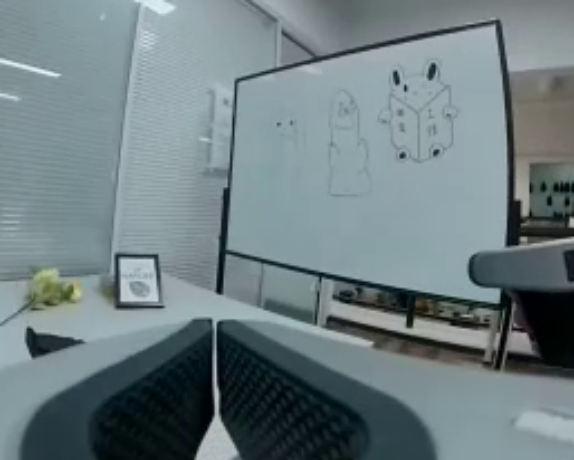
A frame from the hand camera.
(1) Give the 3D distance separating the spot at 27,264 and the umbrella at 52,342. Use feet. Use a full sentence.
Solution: The distance separating the spot at 27,264 and the umbrella at 52,342 is roughly 2.4 feet.
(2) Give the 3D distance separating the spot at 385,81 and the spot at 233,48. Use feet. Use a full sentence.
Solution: The distance separating the spot at 385,81 and the spot at 233,48 is roughly 3.5 feet.
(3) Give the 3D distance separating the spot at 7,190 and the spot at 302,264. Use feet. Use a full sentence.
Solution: The distance separating the spot at 7,190 and the spot at 302,264 is roughly 3.9 feet.
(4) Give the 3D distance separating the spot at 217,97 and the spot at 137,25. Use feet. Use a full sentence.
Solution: The distance separating the spot at 217,97 and the spot at 137,25 is roughly 2.0 feet.
